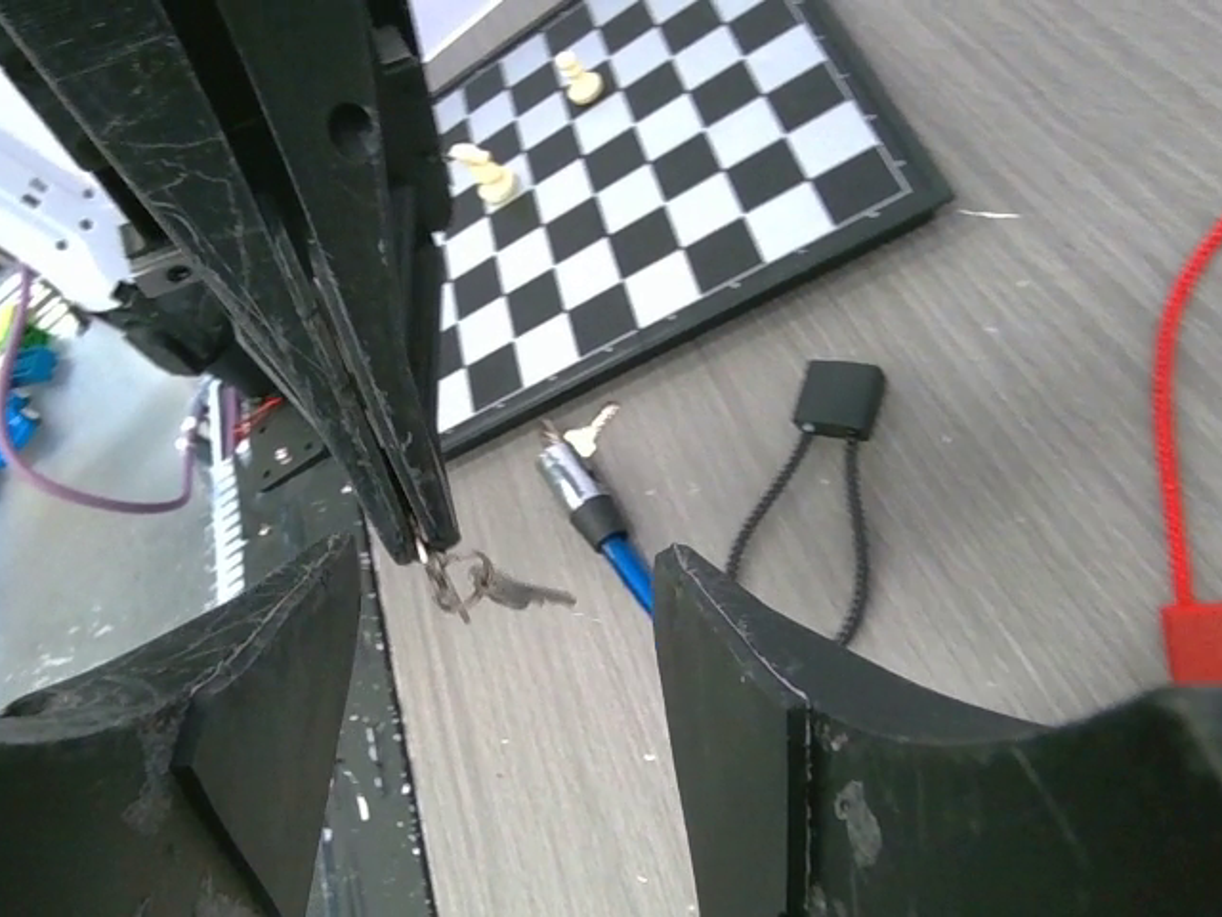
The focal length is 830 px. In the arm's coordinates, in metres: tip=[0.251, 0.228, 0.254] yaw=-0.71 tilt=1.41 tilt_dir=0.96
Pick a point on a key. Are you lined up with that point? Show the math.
Key: pixel (581, 438)
Where the gripper would land if lowered vertically: (817, 751)
Offset right in the image ~ -0.098 m
Offset up in the image ~ 0.171 m
Image right, in the arm's axes = (cos(yaw), sin(yaw)) = (cos(-0.71), sin(-0.71)) = (0.758, -0.652)
Image up, in the arm's axes = (-sin(yaw), cos(yaw)) = (0.652, 0.758)
Move = offset right * image right + offset up * image up = -0.098 * (0.758, -0.652) + 0.171 * (0.652, 0.758) = (0.037, 0.194) m
New position = tip + move = (0.251, 0.228) + (0.037, 0.194) = (0.288, 0.422) m
Length of the move = sqrt(0.037**2 + 0.194**2) = 0.197 m
Lined up (within 0.02 m)? 0.197 >= 0.02, so no
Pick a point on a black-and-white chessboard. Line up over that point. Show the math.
Black-and-white chessboard: pixel (739, 167)
Where the gripper would land if lowered vertically: (817, 751)
Offset right in the image ~ 0.014 m, after correcting for the viewing angle (in raw pixels, the point is left of the landing spot)
Offset up in the image ~ 0.294 m
Image right, in the arm's axes = (cos(yaw), sin(yaw)) = (cos(-0.71), sin(-0.71)) = (0.758, -0.652)
Image up, in the arm's axes = (-sin(yaw), cos(yaw)) = (0.652, 0.758)
Move = offset right * image right + offset up * image up = 0.014 * (0.758, -0.652) + 0.294 * (0.652, 0.758) = (0.202, 0.214) m
New position = tip + move = (0.251, 0.228) + (0.202, 0.214) = (0.453, 0.442) m
Length of the move = sqrt(0.202**2 + 0.214**2) = 0.294 m
Lined up already (within 0.02 m)? 0.294 >= 0.02, so no
